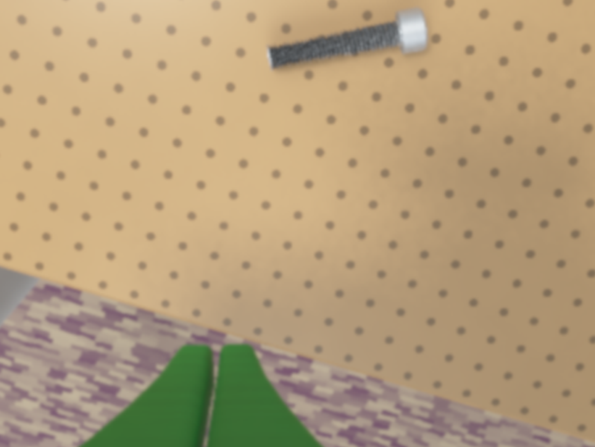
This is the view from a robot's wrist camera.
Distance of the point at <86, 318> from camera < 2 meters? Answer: Yes.
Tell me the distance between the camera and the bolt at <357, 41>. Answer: 0.210 meters.
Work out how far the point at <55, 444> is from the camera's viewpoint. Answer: 1.279 meters.
